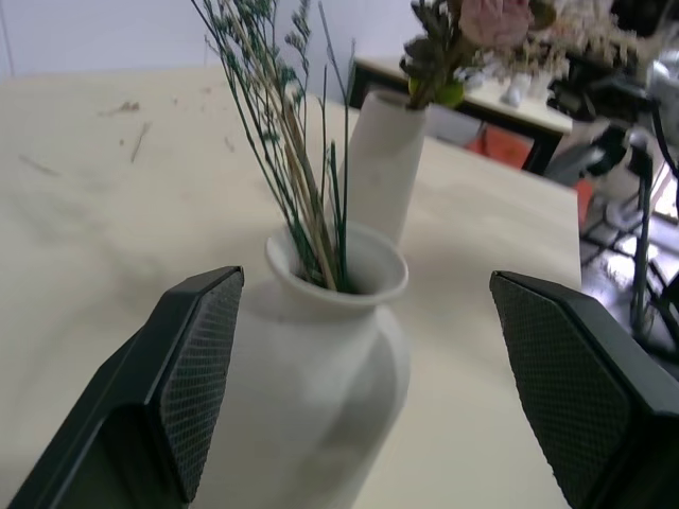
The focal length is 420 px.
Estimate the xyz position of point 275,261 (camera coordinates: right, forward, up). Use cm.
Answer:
(-2.2, 14.1, -0.2)

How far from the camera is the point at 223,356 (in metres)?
0.086

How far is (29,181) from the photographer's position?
34.7 centimetres

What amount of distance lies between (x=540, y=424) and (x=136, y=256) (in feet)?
0.950

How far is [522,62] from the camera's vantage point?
0.259 meters

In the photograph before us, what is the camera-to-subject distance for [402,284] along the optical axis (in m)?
0.140

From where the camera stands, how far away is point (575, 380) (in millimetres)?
69

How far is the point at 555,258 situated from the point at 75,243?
17.83 inches

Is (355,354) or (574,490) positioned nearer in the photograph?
(574,490)

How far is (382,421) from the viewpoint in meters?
0.135

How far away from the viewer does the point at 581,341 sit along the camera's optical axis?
6.8 centimetres

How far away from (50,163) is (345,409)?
15.33 inches

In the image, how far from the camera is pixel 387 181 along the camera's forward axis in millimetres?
334

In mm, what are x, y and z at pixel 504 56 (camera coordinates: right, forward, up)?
(100, 251, 121)

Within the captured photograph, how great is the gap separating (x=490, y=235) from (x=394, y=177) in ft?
0.586

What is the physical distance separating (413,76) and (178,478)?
0.952ft

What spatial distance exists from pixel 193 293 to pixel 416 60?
0.259m

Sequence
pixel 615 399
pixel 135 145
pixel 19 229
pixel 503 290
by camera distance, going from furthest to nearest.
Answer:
pixel 135 145
pixel 19 229
pixel 503 290
pixel 615 399

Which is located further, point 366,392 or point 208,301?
point 366,392

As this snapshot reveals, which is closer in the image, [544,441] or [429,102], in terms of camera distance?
[544,441]

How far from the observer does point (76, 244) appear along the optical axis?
29.5 centimetres

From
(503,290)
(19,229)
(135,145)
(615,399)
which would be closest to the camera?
(615,399)

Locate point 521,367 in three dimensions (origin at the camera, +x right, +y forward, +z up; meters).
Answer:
(0.038, 0.087, -0.023)
